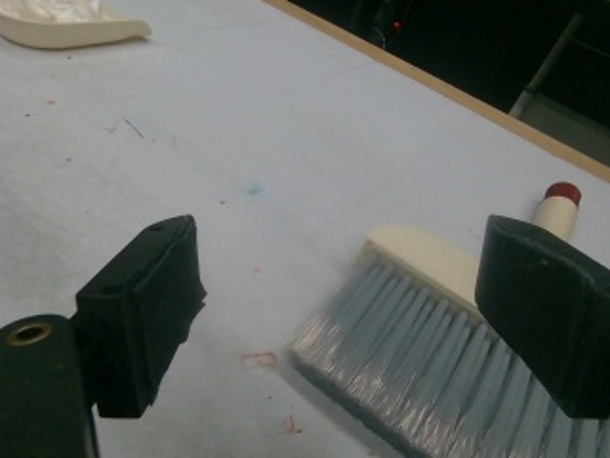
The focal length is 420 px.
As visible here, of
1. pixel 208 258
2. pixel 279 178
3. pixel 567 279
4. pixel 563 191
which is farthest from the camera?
pixel 563 191

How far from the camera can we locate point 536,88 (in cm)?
148.3

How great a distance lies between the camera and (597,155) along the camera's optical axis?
1.45 meters

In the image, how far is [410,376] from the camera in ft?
0.57

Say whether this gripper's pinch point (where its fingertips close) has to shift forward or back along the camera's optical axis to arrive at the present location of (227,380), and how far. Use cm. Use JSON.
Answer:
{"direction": "forward", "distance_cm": 4.3}

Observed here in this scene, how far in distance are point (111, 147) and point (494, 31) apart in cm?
166.4

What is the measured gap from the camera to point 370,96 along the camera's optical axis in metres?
0.37

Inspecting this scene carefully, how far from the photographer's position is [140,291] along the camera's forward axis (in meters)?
0.07

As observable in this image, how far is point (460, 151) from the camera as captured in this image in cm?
33.9

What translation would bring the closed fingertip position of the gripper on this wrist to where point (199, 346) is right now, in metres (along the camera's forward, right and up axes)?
(0.050, -0.051, -0.039)

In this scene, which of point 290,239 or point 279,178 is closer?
point 290,239

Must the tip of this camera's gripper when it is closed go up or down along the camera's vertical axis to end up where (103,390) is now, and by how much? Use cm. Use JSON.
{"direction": "down", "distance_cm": 2.0}

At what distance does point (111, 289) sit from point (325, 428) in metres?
0.11

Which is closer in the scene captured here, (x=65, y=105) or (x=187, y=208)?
(x=187, y=208)

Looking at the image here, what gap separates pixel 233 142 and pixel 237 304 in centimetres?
12.6

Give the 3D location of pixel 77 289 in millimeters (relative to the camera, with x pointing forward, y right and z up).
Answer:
(167, -92, -24)

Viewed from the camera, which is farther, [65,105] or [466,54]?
[466,54]

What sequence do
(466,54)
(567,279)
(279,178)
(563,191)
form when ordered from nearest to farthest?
(567,279)
(279,178)
(563,191)
(466,54)

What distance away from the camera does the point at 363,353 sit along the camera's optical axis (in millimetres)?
176

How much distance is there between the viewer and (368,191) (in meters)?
0.27

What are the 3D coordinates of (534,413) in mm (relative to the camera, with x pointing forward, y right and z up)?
(170, 95, -76)

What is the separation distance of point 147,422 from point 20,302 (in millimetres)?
70

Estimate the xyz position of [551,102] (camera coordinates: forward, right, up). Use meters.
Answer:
(1.468, 0.882, 0.453)

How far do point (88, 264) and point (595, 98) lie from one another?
166.7 cm

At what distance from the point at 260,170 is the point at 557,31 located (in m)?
1.54

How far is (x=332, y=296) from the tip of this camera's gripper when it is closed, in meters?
0.09

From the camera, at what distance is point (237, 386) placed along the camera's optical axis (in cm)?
15.5
